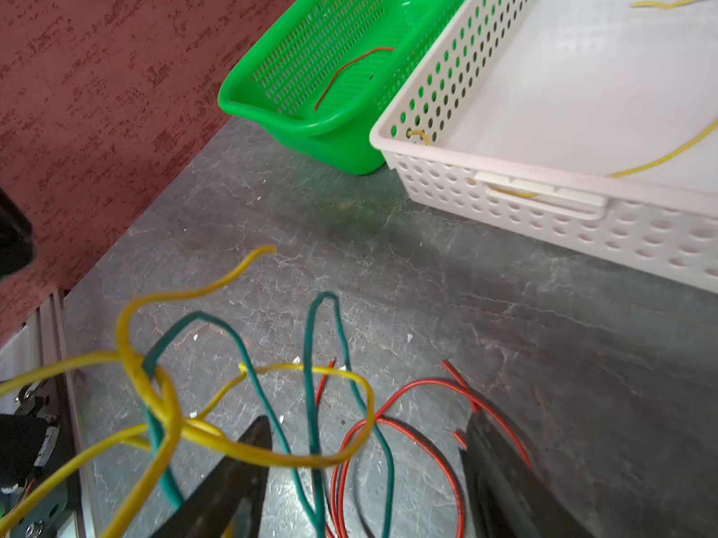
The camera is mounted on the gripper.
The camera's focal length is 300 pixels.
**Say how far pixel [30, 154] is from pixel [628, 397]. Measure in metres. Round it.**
The distance is about 0.75 m.

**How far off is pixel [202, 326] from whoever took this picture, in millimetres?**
Pixel [202, 326] sits about 343 mm away.

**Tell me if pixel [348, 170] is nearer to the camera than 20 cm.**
Nope.

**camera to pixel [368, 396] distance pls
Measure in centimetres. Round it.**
22 cm from the camera.

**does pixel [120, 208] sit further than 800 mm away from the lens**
Nope.

